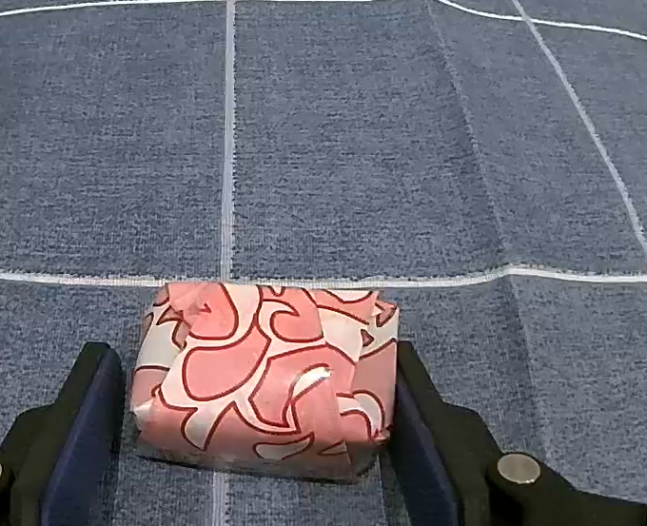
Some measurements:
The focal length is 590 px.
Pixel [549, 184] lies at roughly 17 centimeters from the camera.
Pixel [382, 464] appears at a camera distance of 12 centimeters.
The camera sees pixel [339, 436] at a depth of 10 centimeters.
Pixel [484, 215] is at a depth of 16 centimeters.
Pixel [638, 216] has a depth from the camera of 17 centimeters.
